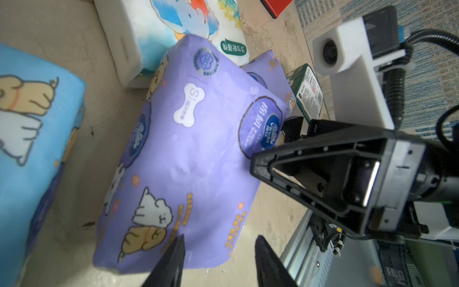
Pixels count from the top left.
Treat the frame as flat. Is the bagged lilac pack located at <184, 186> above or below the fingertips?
above

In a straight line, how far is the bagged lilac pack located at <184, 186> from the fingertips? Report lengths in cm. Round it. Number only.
3

